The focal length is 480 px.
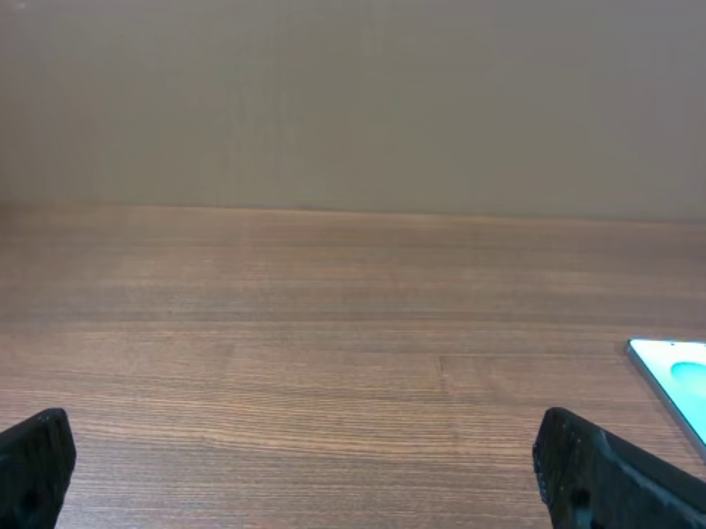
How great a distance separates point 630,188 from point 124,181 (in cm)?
65.4

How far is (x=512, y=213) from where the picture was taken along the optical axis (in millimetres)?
645

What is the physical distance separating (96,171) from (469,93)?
0.484 metres

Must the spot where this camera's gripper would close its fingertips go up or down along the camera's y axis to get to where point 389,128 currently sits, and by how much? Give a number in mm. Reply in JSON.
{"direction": "up", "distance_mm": 199}

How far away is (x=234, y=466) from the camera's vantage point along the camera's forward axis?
28.4cm

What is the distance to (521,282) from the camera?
494 mm

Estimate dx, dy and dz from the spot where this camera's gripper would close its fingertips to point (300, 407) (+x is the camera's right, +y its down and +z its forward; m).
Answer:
(-0.027, 0.066, 0.235)

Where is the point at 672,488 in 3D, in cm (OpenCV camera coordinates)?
(4.3, 3.0, 6.8)

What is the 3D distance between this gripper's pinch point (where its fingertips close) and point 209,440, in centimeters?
23.5

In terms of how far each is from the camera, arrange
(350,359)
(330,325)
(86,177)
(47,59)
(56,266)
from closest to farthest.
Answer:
(350,359) → (330,325) → (56,266) → (47,59) → (86,177)

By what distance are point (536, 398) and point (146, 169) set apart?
524 mm

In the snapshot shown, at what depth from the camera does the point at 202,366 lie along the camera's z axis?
0.359 metres

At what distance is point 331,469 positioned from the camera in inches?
11.34

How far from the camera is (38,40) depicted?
20.59 inches

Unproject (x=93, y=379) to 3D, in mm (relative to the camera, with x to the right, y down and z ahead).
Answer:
(-194, 86, 338)

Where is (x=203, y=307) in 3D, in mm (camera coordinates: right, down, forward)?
(-138, 40, 427)

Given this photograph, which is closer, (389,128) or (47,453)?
(47,453)

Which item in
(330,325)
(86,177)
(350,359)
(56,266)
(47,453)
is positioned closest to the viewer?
(47,453)

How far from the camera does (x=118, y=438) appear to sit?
0.294m

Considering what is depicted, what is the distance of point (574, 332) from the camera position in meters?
0.427

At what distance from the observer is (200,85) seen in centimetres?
55.4

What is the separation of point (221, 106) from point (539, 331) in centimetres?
43.0

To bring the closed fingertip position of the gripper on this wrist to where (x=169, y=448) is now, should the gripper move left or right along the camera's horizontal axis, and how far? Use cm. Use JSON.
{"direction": "left", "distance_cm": 10.6}

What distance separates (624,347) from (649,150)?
312 millimetres

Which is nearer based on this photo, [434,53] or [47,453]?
[47,453]

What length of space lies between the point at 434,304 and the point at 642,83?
0.365m

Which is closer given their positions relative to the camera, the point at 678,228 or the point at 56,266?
the point at 56,266
